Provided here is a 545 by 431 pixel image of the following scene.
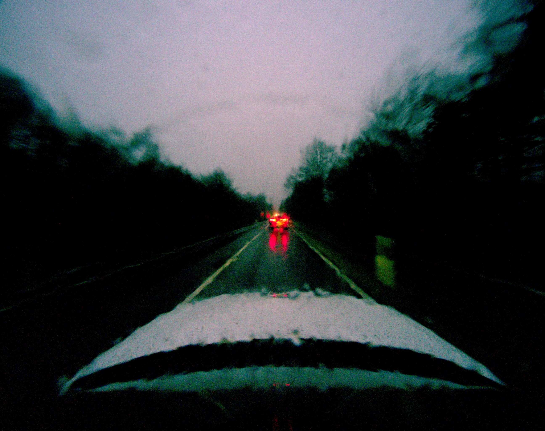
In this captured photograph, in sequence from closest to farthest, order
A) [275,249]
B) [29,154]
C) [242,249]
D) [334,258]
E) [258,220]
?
[334,258] → [242,249] → [29,154] → [275,249] → [258,220]

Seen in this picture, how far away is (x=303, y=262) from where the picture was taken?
6620 mm

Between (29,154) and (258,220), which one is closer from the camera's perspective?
(29,154)

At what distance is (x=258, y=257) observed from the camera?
7.62 metres

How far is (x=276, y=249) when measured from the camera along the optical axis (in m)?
19.9

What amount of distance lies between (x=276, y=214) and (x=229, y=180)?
2537 cm

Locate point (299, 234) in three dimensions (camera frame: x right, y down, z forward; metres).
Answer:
(1.80, 1.59, 16.03)

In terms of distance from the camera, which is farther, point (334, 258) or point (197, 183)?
point (197, 183)

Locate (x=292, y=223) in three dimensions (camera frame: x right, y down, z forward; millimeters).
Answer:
(1618, 934, 20162)

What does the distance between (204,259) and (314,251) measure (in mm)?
4490

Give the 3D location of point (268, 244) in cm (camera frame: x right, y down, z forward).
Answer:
(-77, 289, 2000)

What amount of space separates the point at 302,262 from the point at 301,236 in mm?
8089

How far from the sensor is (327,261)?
22.1 ft

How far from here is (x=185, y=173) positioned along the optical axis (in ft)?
80.9

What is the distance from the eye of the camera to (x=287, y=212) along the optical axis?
20.1 m

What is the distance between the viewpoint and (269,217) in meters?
20.2

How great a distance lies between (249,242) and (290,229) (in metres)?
8.78

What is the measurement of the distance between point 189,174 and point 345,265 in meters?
23.7

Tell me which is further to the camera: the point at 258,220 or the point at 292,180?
the point at 258,220

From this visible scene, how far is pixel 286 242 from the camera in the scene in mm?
19910

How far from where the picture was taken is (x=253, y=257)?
7481 millimetres

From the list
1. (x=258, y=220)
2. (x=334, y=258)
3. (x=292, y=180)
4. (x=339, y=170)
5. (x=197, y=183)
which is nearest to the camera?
(x=334, y=258)

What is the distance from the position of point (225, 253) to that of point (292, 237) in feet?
39.3
